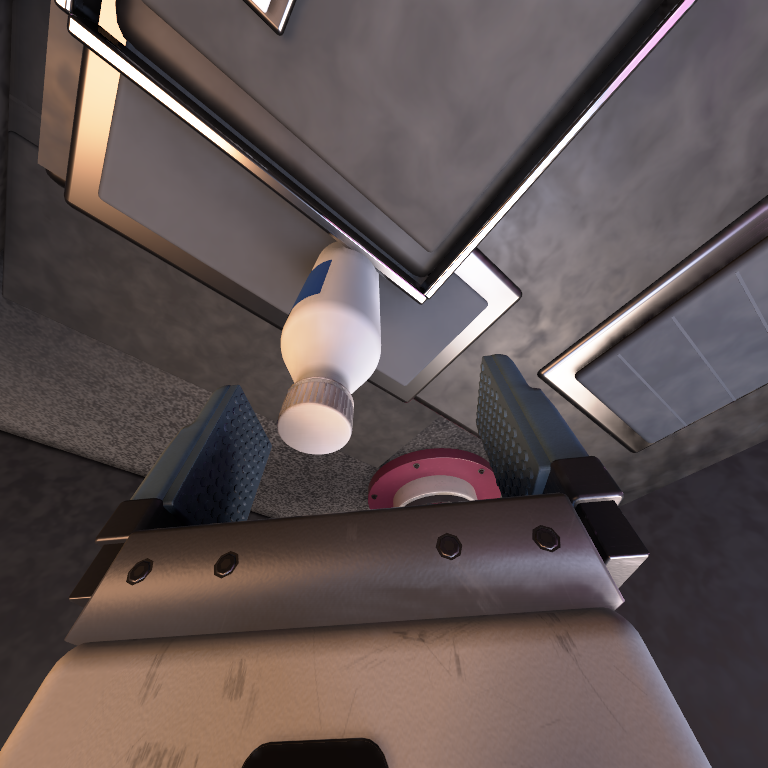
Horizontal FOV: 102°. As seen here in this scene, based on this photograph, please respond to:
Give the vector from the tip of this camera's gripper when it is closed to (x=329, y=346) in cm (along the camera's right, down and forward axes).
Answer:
(-1.9, -2.8, 2.2)

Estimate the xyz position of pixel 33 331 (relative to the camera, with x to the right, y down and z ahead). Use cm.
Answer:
(-94.2, -14.1, 82.3)

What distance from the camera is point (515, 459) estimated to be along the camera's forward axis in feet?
0.296

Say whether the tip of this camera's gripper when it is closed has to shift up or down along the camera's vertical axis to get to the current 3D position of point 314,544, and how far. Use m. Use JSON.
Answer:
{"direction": "down", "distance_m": 0.023}

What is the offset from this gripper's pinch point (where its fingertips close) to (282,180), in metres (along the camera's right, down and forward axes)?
(-0.067, -0.159, 0.095)

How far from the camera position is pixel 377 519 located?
2.48 inches

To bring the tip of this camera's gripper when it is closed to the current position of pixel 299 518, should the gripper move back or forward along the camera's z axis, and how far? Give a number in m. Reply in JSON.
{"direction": "back", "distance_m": 0.065}

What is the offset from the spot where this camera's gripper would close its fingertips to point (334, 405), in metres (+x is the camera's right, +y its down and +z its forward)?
(-0.013, 0.000, -0.004)

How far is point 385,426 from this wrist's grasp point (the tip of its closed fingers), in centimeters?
93.0

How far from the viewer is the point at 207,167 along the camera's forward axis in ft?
0.800

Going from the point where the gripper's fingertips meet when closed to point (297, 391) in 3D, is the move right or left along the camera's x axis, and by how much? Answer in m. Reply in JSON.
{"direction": "left", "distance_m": 0.029}

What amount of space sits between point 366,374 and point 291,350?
4.2cm

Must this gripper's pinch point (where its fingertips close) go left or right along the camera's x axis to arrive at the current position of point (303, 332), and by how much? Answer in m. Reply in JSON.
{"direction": "left", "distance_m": 0.034}

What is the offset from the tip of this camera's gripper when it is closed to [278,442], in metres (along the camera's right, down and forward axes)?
(-0.377, 0.204, 0.985)

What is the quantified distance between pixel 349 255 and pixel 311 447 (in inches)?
6.50

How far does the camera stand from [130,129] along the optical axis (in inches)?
9.00

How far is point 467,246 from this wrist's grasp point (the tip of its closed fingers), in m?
0.192

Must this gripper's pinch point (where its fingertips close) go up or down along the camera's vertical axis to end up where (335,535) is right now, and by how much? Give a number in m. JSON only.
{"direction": "down", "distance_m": 0.021}

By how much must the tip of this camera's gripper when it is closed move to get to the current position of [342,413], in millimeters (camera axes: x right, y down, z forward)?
(-9, 3, -4)

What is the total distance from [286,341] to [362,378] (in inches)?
1.81
